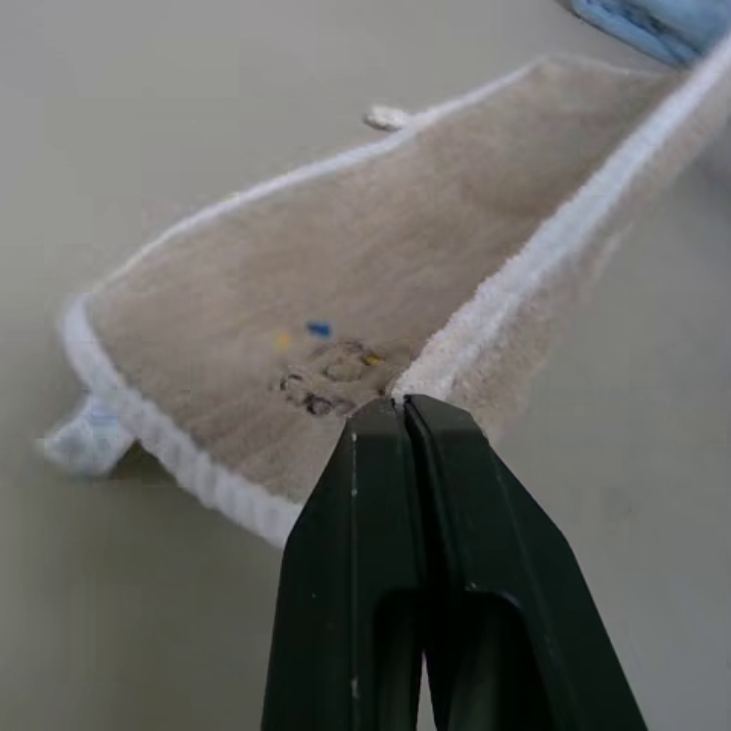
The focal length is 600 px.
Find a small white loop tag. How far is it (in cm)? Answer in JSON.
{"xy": [86, 439], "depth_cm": 20.7}
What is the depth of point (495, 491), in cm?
6.8
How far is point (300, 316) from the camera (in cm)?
24.5
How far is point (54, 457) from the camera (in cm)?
20.3
